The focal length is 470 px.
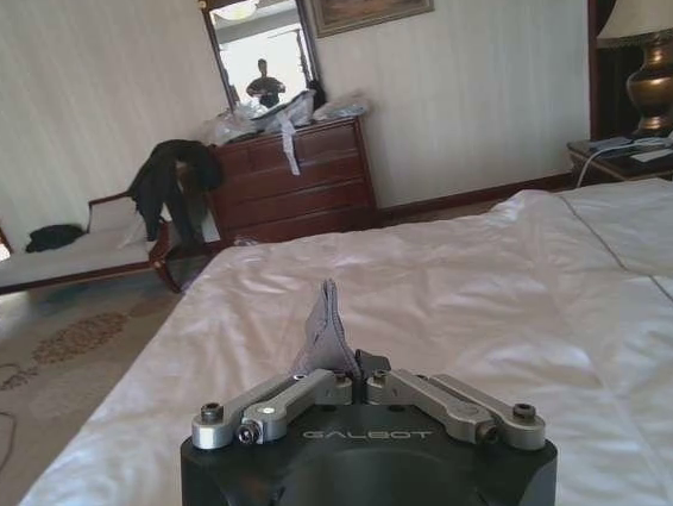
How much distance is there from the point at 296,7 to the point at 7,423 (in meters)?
3.002

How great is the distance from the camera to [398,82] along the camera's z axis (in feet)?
11.046

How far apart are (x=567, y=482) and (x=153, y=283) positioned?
11.109 feet

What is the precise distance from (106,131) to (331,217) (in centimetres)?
197.4

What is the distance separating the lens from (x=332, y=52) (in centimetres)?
332.2

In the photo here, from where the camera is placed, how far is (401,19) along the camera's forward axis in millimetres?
3208

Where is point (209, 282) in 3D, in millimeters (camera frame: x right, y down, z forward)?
(-431, 101, 1577)

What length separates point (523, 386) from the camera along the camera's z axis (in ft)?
2.646

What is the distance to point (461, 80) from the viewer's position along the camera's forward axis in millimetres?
3327

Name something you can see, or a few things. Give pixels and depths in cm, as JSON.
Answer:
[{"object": "dresser", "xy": [291, 183], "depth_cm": 320.1}]

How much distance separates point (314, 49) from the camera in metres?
3.299

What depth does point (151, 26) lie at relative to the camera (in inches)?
131.69

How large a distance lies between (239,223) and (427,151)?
59.20 inches

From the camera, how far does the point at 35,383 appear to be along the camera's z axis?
8.247ft

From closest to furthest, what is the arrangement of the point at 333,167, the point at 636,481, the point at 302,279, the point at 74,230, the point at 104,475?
the point at 636,481 → the point at 104,475 → the point at 302,279 → the point at 333,167 → the point at 74,230

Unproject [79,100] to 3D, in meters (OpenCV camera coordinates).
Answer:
(-2.016, -1.194, 3.591)

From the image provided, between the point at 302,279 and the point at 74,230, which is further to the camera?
the point at 74,230

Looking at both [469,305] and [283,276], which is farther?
[283,276]
